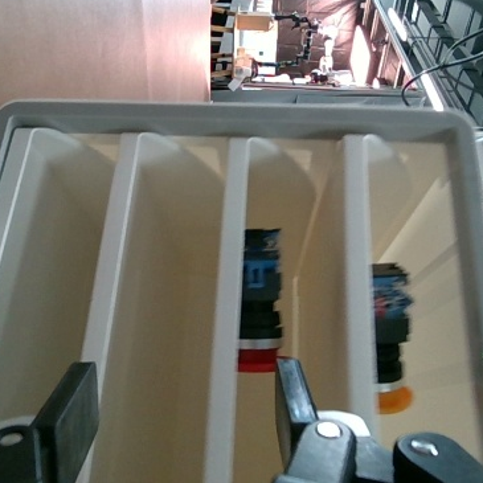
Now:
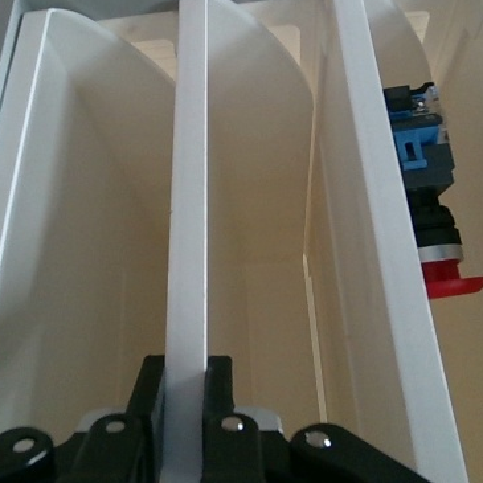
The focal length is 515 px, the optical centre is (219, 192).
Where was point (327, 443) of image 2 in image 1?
on the gripper
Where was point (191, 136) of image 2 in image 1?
[115, 246]
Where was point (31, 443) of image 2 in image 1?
on the gripper
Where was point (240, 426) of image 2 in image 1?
on the gripper
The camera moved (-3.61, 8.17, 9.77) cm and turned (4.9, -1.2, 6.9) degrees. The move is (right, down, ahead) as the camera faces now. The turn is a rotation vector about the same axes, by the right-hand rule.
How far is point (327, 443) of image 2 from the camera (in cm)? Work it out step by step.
In image 1: it moves with the camera, so can't triangulate
Depth by eye: about 10.6 cm
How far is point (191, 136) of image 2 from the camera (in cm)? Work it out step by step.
In image 1: (115, 246)
Lens distortion: small
With the camera's turn undone = (115, 246) rotated by (-4.9, 1.2, -6.9) degrees = (135, 302)
Parallax in y = 302 - 136 = 166 px
Pixels from centre = 302 - 192 = 110 px
Depth = (focal length * move down - pixels from centre * move ahead) / parallax = (515 * 8.17 - 110 * 9.77) / 166 = (4207.55 - 1074.7) / 166 = 3132.85 / 166 = 18.9 cm
